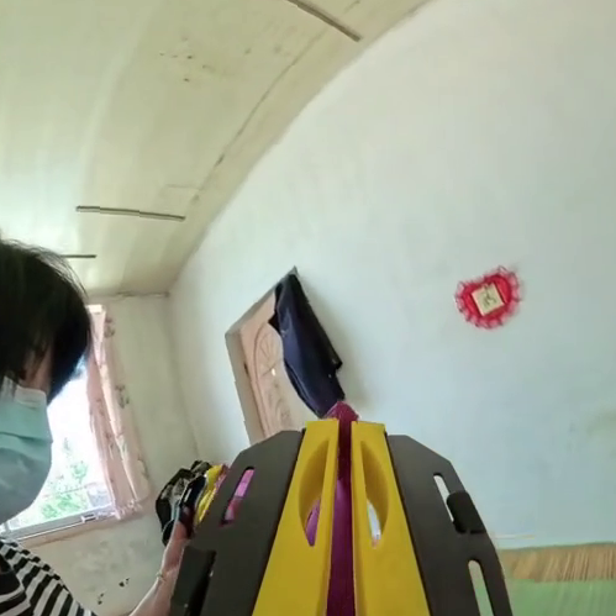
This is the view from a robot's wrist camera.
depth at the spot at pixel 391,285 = 1.83 meters
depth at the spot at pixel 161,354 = 3.85 meters
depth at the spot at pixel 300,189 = 2.38 meters
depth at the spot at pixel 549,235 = 1.26 meters
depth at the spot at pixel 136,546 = 2.70 meters
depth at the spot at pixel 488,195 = 1.47 meters
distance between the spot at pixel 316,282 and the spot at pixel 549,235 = 1.37 meters
